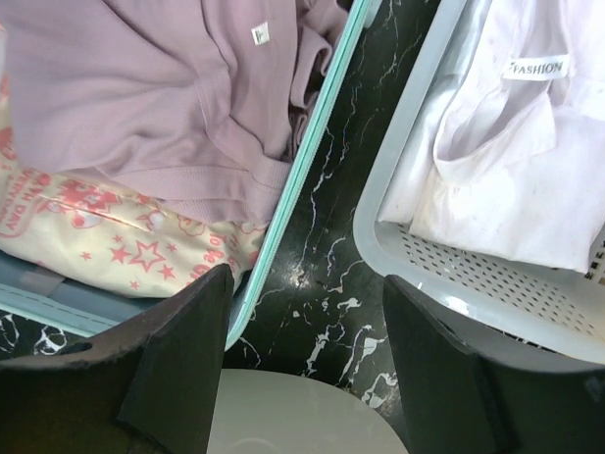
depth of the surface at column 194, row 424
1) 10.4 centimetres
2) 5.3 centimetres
1) 10.4 centimetres
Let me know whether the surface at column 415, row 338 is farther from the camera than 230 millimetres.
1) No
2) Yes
1) No
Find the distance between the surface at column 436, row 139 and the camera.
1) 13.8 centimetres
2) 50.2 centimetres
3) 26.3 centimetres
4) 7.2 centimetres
3) 26.3 centimetres
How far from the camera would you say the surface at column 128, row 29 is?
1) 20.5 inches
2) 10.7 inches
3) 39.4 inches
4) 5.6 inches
2) 10.7 inches
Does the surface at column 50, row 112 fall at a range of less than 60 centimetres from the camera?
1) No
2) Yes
2) Yes
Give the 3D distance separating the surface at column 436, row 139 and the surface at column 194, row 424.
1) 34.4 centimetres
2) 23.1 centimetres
2) 23.1 centimetres
